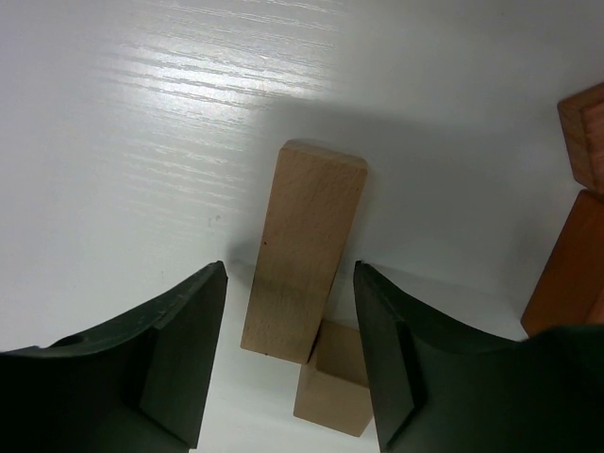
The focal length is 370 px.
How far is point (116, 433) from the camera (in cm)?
6.9
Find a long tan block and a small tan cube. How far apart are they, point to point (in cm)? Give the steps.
Long tan block: at (317, 183), depth ≈ 12.2 cm
Small tan cube: at (332, 398), depth ≈ 14.4 cm
Gap across the image ≈ 8.1 cm
Depth gap = 14.4 − 12.2 = 2.2 cm
Total distance = √(gap across the image² + depth gap²) = √(8.1² + 2.2²) = 8.4 cm
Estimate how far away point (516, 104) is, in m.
0.117
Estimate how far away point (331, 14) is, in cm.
11.3
